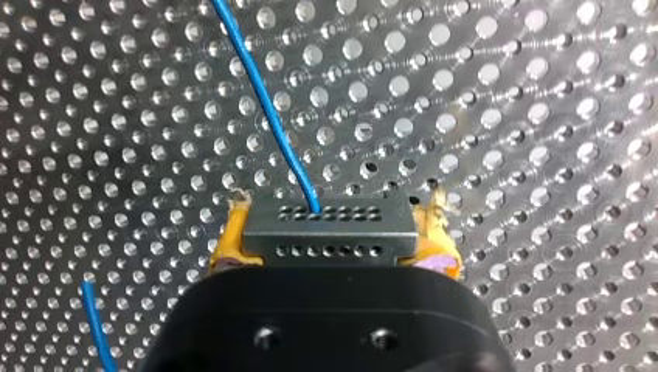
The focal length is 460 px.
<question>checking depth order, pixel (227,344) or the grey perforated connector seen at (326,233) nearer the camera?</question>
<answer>pixel (227,344)</answer>
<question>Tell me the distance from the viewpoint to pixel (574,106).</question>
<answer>203 millimetres</answer>
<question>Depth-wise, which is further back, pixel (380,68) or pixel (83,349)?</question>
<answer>pixel (83,349)</answer>
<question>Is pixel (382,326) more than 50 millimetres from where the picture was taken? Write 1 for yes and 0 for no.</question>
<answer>1</answer>
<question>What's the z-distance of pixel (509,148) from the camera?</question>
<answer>215 millimetres</answer>
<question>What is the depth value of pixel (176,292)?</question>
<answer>297 millimetres</answer>
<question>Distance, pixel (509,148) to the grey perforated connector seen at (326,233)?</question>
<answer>136 millimetres</answer>
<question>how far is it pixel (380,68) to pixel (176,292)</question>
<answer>189 millimetres</answer>
